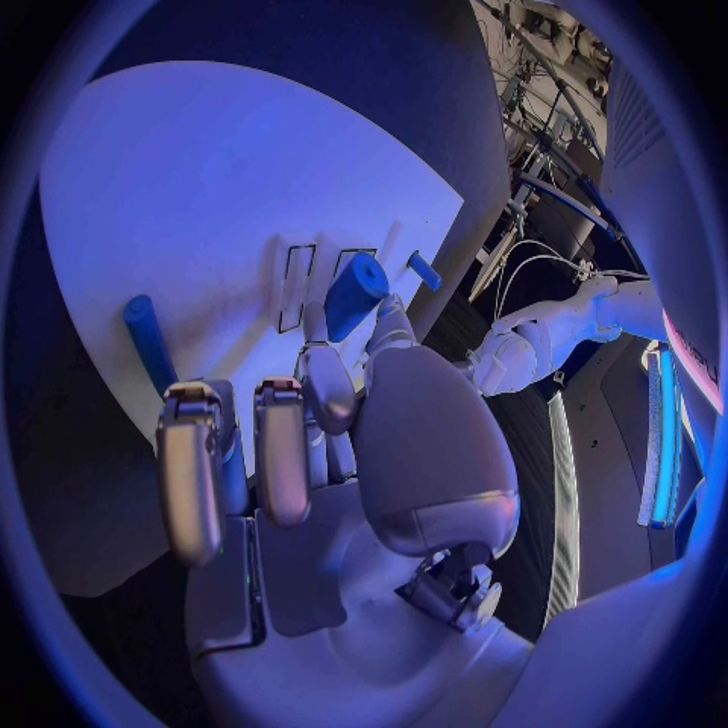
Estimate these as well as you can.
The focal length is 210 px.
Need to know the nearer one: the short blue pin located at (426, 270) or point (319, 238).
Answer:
point (319, 238)
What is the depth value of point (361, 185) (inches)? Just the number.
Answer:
4.7
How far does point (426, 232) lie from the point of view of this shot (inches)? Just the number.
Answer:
8.9
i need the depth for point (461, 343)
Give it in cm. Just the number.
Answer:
174.0
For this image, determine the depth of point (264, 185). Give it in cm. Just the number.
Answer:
7.9
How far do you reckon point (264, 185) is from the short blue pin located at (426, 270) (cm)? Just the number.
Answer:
18.5
